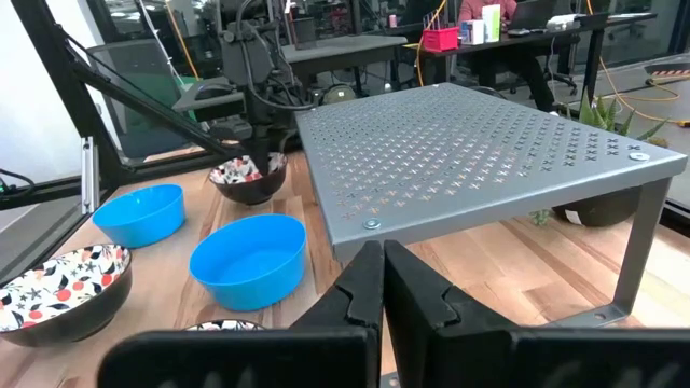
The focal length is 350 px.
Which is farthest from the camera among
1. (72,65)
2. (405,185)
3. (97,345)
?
(72,65)

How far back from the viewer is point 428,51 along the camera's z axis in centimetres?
251.8

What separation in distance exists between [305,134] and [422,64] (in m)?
2.550

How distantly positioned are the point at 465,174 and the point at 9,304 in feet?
1.439

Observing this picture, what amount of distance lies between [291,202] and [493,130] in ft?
1.090

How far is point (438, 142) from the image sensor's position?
289 mm

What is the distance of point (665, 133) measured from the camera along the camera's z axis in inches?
106.80

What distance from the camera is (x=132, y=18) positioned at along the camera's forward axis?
3125mm

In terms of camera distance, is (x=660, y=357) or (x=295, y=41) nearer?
(x=660, y=357)

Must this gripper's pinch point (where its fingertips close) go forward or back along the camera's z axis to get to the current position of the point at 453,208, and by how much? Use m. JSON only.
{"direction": "forward", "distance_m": 0.089}

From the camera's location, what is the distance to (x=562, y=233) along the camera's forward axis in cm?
37.9

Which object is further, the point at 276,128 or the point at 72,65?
the point at 72,65

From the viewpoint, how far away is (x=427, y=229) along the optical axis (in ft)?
0.628

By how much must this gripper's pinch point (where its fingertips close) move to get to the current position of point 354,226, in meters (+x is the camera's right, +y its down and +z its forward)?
(-0.008, -0.002, 0.085)

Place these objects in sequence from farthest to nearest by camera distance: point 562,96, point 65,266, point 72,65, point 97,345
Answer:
point 562,96 > point 72,65 > point 65,266 > point 97,345

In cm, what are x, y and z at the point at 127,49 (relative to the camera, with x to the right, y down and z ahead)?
(-123.9, -82.6, 194.9)

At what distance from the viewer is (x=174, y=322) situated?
34.7 cm

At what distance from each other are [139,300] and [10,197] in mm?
533

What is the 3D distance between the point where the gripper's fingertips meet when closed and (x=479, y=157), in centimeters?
17.1

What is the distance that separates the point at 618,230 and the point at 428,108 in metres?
0.238

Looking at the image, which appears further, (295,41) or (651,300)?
(295,41)

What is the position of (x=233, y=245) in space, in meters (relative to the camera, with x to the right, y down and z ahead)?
(-0.134, 0.057, 0.410)

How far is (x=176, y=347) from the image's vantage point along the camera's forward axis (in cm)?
3.6

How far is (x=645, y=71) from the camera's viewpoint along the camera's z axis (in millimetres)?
3944

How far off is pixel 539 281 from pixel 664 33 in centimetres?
517.6

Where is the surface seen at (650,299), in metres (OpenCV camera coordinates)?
(0.248, 0.084, 0.286)

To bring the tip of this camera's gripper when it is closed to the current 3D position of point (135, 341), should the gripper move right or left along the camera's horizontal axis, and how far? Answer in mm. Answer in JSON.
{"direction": "left", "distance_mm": 32}
